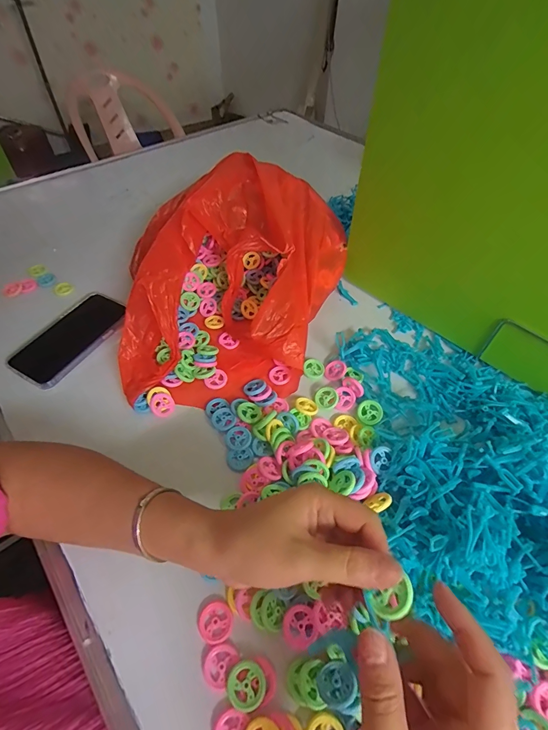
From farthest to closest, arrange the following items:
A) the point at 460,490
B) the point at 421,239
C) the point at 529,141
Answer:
the point at 421,239, the point at 529,141, the point at 460,490

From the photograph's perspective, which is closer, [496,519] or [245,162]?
[496,519]

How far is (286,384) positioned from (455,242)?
13.44 inches

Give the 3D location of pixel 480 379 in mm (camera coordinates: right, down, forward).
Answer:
(258, 18, 439)

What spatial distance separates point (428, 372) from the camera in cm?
46.2

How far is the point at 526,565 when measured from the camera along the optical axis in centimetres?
31.4

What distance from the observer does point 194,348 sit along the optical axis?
483 mm

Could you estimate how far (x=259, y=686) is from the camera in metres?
0.275

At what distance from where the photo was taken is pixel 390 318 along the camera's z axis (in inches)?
21.00

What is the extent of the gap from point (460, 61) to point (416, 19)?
0.235 ft

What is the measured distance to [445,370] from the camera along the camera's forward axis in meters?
0.460

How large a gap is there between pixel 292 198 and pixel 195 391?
0.321 meters

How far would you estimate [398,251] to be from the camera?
1.794 ft

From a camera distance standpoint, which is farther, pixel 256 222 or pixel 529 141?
pixel 256 222

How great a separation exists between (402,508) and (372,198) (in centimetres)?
40.2

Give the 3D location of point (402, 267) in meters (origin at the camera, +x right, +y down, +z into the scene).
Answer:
(0.207, -0.156, 0.564)

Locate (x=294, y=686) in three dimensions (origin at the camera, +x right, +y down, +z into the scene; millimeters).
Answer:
(16, 255, 278)

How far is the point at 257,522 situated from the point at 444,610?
119 millimetres

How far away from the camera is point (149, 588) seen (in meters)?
0.321

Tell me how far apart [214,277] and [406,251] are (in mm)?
302

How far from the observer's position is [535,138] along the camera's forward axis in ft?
1.407

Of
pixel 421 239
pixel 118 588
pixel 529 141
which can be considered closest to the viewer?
pixel 118 588

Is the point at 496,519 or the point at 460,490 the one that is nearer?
the point at 496,519
